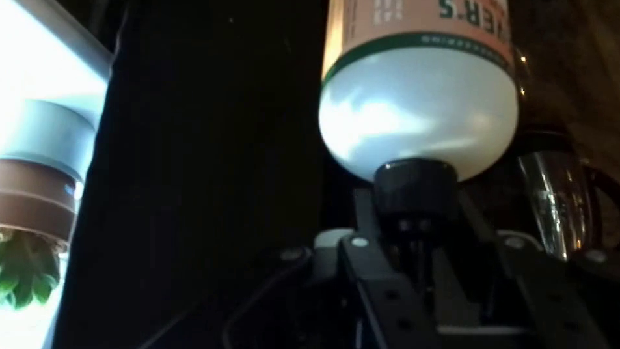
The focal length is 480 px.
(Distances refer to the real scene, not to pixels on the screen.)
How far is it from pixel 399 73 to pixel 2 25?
0.513 ft

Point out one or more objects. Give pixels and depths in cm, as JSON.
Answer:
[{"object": "dark curtain", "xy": [213, 131], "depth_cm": 22.0}]

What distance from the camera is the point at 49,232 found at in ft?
0.68

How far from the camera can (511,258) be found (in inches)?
4.68

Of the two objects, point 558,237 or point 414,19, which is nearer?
point 414,19

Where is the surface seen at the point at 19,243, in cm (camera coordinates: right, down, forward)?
(-12.2, 2.9, 20.4)

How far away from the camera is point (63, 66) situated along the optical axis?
20.9 cm

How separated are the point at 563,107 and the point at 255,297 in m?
0.72

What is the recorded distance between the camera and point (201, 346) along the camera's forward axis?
89 mm

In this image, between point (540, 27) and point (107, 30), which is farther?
point (540, 27)

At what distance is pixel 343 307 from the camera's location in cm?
12.1

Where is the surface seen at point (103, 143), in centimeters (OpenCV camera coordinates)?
(-7.7, -1.2, 18.0)

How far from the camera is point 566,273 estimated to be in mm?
113

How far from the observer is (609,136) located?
76.9cm

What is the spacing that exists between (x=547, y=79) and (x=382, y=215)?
0.60 meters

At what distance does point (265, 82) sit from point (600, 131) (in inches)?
27.77

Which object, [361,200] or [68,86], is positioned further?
[68,86]

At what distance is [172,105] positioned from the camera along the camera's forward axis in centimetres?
20.8
